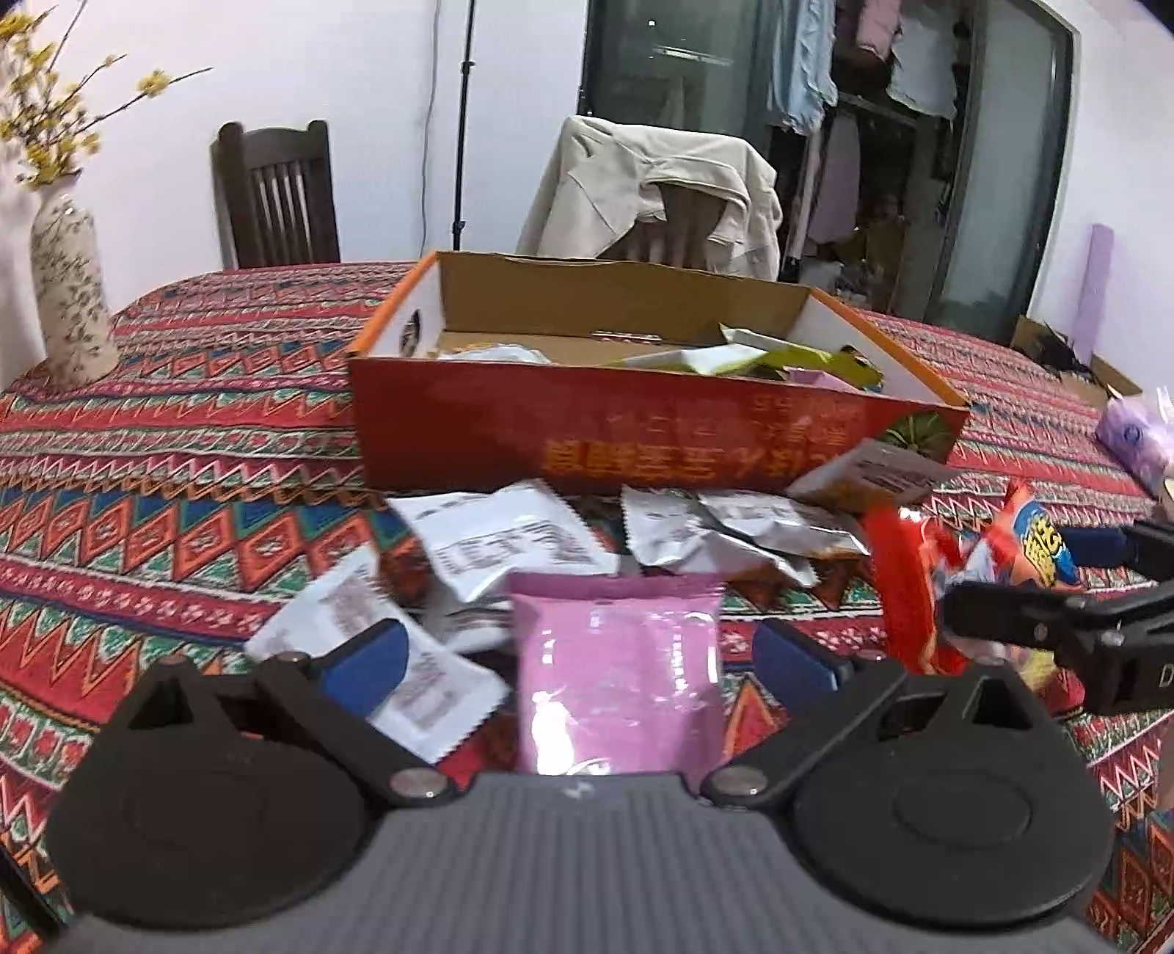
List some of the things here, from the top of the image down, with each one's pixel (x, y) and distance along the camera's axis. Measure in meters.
1. light blue shirt: [801, 86]; 1.872 m
2. beige jacket: [602, 177]; 1.054 m
3. dark wooden chair: [276, 184]; 0.769 m
4. white packet: [722, 359]; 0.250 m
5. red cardboard box: [477, 372]; 0.222 m
6. white packet: [873, 472]; 0.226 m
7. white packet: [775, 523]; 0.221 m
8. white packet: [669, 530]; 0.232 m
9. white packet: [472, 544]; 0.194 m
10. white packet: [462, 629]; 0.167 m
11. pink snack packet: [616, 675]; 0.159 m
12. white packet: [442, 697]; 0.155 m

